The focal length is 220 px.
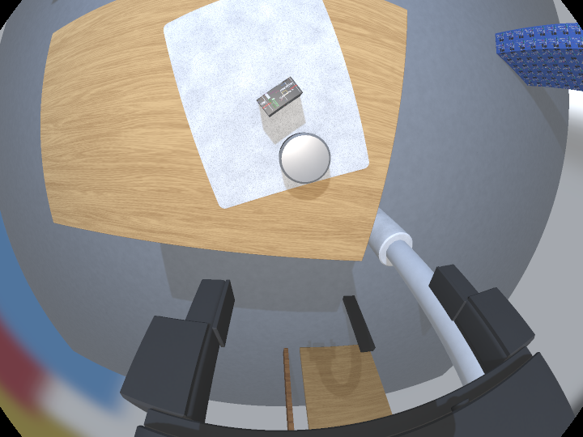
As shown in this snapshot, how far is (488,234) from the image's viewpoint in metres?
1.66

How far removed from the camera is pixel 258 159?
36.5 centimetres

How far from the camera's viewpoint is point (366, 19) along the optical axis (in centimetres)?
26.1

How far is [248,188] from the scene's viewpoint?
15.17 inches

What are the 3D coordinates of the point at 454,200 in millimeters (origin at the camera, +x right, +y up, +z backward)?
(1380, 154, -1461)

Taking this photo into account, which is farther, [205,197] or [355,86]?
[205,197]

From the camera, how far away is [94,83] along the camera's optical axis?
257 millimetres

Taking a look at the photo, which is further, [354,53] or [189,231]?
[189,231]

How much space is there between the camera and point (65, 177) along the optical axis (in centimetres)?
32.9

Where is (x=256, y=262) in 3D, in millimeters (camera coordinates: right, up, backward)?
(-260, -326, -1559)

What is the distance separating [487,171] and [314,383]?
2580 mm

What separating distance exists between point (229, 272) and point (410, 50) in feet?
6.87

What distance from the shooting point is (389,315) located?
1.96 meters

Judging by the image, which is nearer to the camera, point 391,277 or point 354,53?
point 354,53

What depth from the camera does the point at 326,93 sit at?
1.063 feet

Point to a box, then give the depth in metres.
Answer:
[279,96], 0.287 metres

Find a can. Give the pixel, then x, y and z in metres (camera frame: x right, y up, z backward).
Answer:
(304, 158), at (0.021, 0.096, -0.335)

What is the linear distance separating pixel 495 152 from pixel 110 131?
8.194 feet

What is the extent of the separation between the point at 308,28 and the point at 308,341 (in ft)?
7.83
